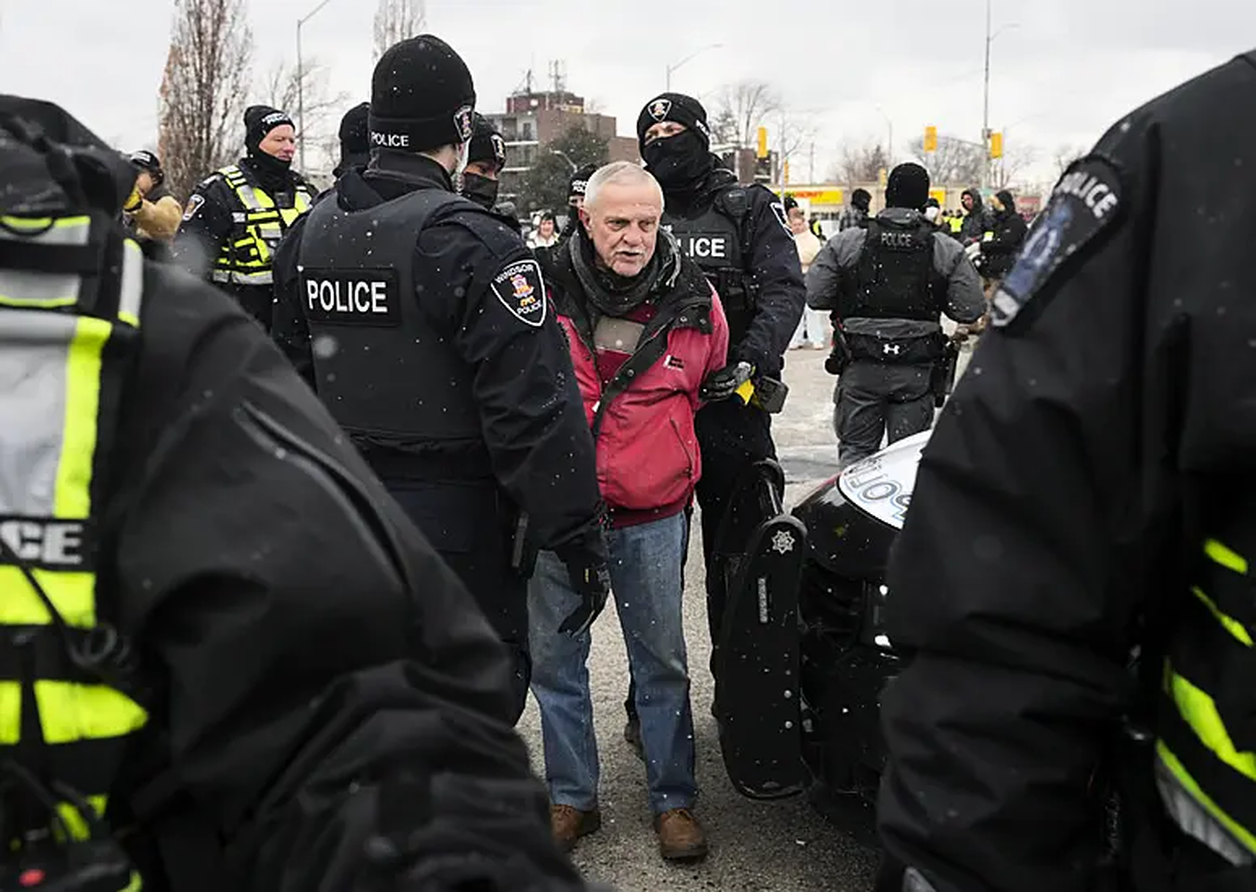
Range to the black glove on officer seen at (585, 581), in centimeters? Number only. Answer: 463.2
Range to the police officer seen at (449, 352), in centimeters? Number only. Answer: 443.3
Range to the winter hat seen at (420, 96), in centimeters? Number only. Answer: 452.7
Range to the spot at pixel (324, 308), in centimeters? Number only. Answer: 452.8
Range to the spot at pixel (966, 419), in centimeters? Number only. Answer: 281.9
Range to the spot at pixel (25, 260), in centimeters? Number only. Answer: 264.2
